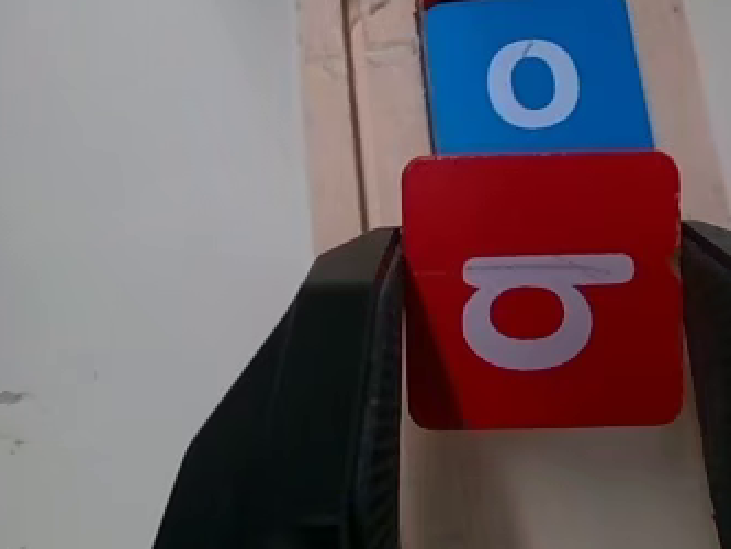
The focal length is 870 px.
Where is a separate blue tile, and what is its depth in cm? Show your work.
Location: (534, 73)
Edge pixels: (428, 87), (638, 65)
Size in pixels = sqrt((638 - 428)^2 + (87 - 65)^2) = 211 px
Actual size ≈ 3.2 cm
Distance from the camera = focal length * actual size / size in pixels = 870 * 3.2 / 211 = 13.2 cm
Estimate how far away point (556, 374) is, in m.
0.095
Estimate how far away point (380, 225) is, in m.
0.131
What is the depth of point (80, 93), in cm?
14.4
